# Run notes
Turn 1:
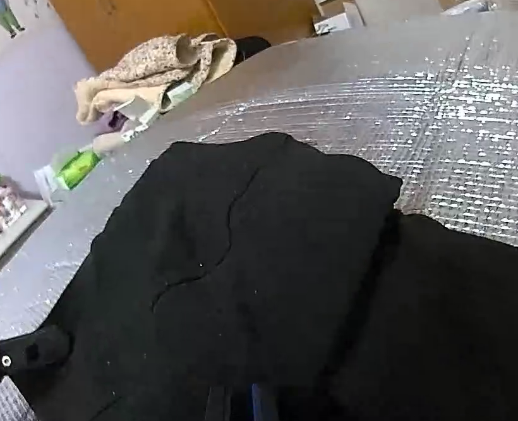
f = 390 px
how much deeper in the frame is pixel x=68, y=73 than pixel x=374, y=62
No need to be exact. Around 1166 mm.
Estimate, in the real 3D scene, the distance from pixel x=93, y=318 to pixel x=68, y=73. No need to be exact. Around 1700 mm.
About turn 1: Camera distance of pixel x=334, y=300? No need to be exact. Around 136 mm.
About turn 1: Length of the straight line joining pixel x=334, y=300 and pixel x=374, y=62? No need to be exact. Around 332 mm.
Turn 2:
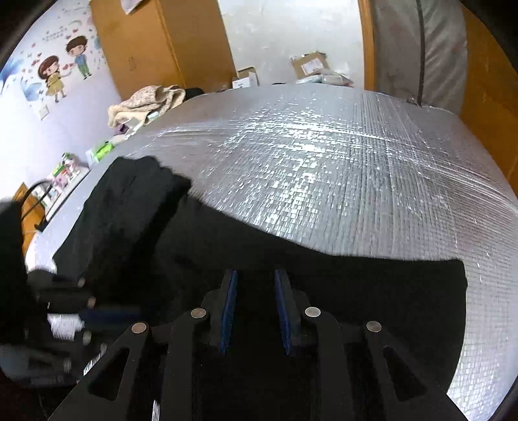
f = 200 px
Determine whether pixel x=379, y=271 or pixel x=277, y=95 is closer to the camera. Pixel x=379, y=271.
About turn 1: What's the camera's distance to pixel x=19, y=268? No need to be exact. Around 397 mm.
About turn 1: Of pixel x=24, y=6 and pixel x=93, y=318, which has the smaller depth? Pixel x=93, y=318.
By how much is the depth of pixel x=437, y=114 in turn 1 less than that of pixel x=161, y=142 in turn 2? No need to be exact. 86 mm.
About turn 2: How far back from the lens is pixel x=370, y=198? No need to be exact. Around 161 mm.
